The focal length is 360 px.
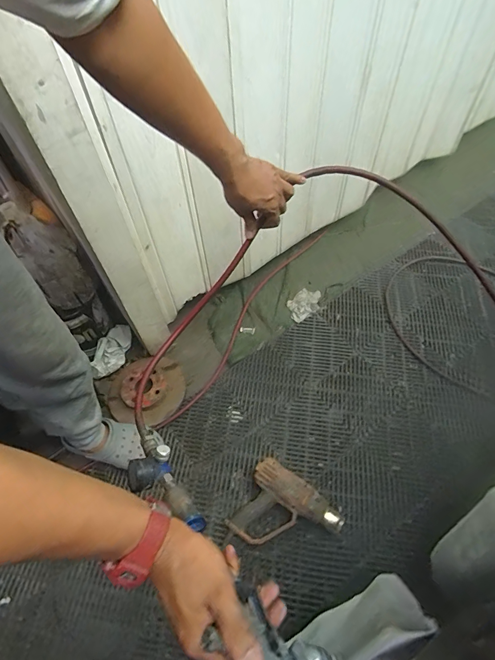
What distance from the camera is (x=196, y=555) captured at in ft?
1.078

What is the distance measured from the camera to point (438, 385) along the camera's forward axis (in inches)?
41.15

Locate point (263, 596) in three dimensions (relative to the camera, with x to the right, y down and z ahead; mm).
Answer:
(17, 278, 370)

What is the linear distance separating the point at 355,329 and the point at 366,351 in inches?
3.36

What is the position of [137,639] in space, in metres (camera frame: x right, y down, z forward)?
(-0.236, 0.660, 0.759)

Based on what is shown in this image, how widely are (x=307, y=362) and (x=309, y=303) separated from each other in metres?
0.228

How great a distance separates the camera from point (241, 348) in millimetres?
1151

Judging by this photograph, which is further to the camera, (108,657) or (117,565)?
(108,657)

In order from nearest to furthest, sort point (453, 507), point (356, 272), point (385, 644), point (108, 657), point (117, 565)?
point (117, 565)
point (385, 644)
point (108, 657)
point (453, 507)
point (356, 272)

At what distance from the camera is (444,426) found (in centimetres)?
99.0

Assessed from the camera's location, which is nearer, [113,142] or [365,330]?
[113,142]

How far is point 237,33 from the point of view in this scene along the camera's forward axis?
67.0cm

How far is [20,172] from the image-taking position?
1.023m

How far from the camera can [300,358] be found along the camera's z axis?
1.117m

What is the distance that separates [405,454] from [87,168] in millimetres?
991

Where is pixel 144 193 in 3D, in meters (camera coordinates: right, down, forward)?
(-0.227, -0.301, 0.786)

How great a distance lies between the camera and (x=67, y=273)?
0.892 metres

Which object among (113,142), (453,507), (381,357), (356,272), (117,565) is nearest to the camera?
(117,565)

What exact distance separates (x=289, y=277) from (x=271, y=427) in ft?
1.815

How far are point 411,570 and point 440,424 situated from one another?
382 millimetres

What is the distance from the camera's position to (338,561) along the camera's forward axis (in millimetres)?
817

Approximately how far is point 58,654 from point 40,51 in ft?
3.629

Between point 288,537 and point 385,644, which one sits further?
point 288,537
